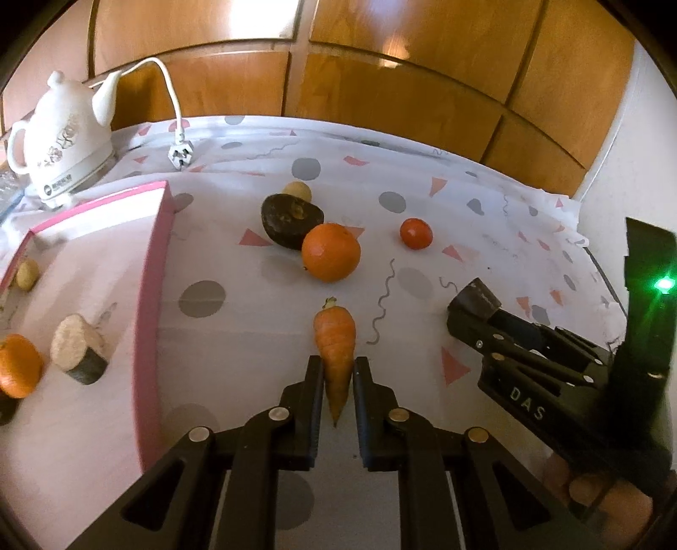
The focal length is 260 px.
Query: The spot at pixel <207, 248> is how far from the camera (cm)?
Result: 17.2 cm.
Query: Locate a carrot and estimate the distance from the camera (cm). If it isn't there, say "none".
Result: <335, 334>, 12.6 cm
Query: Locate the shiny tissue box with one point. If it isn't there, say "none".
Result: none
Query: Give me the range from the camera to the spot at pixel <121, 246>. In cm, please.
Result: 15.4 cm.
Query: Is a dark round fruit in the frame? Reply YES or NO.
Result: YES.
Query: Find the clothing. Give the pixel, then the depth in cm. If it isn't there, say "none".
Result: none
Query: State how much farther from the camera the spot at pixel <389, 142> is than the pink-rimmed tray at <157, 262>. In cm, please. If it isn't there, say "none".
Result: 23.9 cm.
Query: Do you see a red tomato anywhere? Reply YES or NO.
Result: YES.
